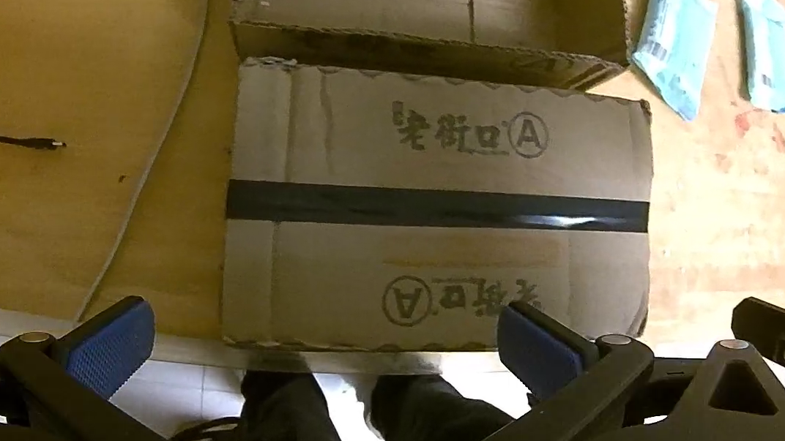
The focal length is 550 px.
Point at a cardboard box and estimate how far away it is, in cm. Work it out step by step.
Location: (392, 208)
Edge pixels: (429, 350), (450, 80)
Apparent size = √((450 − 429)² + (350 − 80)²) = 271 px
Actual size ≈ 12.8 cm
Depth = focal length × actual size / apparent size = 550 × 12.8 / 271 = 26.0 cm
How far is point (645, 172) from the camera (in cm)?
26.2
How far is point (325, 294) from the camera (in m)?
0.237
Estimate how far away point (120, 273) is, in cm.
31.0
